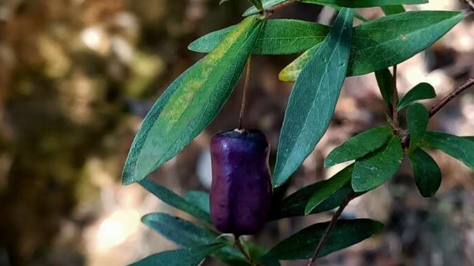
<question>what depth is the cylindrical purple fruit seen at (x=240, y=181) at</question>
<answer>231 millimeters</answer>
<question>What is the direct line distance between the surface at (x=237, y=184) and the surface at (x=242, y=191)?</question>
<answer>2 millimeters</answer>
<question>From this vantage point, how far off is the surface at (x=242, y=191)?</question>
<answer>232 millimeters</answer>
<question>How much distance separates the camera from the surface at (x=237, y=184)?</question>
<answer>231 millimeters</answer>
